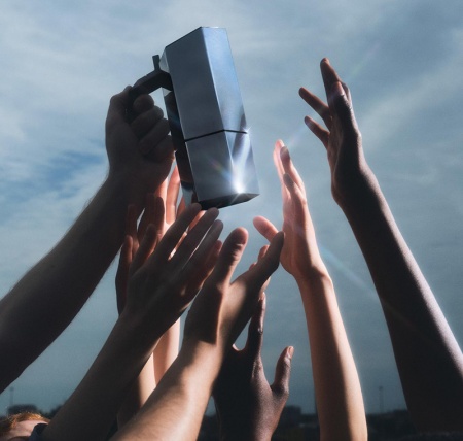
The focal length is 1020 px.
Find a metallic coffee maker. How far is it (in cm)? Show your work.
Pixel: (205, 119)
Edge pixels: (184, 36), (225, 205)
Span in pixels = √((225 − 184)² + (205 − 36)²) = 174 px
Actual span ≈ 21.0 cm
Depth = focal length × actual span / span in pixels = 1020 × 21.0 / 174 = 123.1 cm
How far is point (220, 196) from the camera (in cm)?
122.3
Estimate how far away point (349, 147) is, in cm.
119.2
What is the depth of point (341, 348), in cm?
127.8
